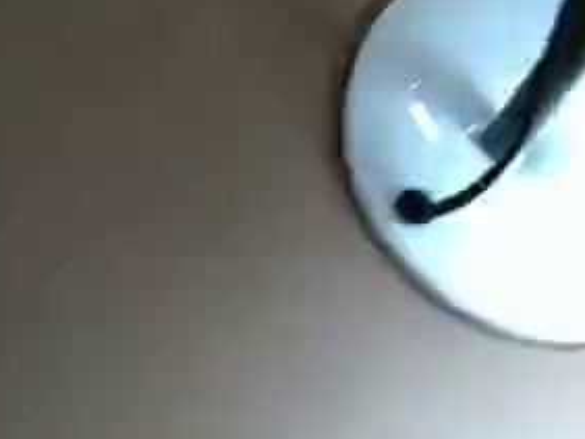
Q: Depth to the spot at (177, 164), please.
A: 0.261 m
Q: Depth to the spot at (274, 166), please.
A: 0.265 m
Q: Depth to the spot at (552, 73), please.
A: 0.206 m
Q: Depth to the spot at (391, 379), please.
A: 0.244 m
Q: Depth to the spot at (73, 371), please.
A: 0.233 m
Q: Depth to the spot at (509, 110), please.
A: 0.242 m
